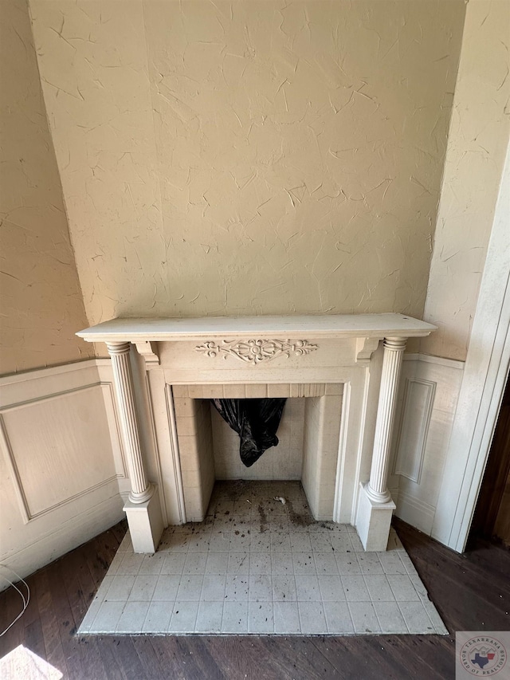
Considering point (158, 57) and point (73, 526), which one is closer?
point (158, 57)

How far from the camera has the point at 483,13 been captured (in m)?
1.34

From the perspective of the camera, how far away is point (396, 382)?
163cm

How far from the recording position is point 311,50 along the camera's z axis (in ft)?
4.53

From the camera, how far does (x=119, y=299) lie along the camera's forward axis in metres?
1.70

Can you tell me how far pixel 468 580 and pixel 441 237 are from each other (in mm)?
1832

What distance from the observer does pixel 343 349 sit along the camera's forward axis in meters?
1.68

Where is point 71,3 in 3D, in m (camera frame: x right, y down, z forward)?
(-0.81, -1.48, 1.36)

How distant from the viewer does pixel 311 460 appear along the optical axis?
211 centimetres

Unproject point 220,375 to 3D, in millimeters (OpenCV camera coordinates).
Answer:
(-193, 199, 1718)

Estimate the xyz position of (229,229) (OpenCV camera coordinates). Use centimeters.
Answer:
(-13, -56, 157)

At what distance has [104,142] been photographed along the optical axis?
1490 mm

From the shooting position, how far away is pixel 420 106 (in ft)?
4.75

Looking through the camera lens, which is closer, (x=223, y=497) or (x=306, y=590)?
(x=306, y=590)

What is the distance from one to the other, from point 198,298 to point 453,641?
2.01 meters

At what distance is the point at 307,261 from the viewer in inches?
63.5

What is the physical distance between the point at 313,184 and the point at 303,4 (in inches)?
28.1

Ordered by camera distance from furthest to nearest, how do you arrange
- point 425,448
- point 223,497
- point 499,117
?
point 223,497 > point 425,448 > point 499,117

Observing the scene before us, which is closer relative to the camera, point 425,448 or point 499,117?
point 499,117

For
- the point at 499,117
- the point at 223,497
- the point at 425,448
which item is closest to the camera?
the point at 499,117

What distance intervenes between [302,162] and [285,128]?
0.16m

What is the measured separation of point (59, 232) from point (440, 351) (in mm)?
2140

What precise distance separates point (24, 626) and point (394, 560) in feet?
6.35
